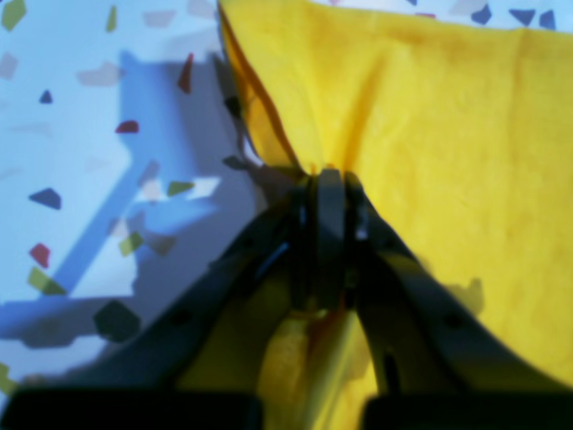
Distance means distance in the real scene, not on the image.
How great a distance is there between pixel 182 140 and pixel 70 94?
0.145 feet

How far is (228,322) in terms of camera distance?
0.233 feet

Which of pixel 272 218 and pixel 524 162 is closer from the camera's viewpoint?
pixel 272 218

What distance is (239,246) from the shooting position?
0.298 ft

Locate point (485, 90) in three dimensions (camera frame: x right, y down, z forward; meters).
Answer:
(0.094, -0.059, 0.143)

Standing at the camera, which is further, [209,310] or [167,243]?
[167,243]

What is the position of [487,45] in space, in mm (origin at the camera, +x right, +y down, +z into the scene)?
(95, -80, 143)

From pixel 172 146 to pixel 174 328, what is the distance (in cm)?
8.6

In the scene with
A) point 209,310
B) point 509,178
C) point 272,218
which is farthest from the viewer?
point 509,178

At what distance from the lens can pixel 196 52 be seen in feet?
0.43

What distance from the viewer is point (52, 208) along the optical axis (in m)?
0.13

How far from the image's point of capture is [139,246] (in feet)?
0.42

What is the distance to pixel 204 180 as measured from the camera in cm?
13.1

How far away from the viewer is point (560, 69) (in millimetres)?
142

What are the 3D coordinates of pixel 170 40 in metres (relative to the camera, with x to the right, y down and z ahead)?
(-0.045, -0.068, 0.132)

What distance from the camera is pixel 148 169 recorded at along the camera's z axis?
131 millimetres

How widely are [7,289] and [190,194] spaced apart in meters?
0.07

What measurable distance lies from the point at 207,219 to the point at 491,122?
134 mm

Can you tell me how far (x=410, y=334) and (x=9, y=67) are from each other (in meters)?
0.17

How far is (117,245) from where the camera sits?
129 mm

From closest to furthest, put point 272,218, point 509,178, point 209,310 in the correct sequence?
1. point 209,310
2. point 272,218
3. point 509,178

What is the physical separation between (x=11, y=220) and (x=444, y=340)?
0.492 feet
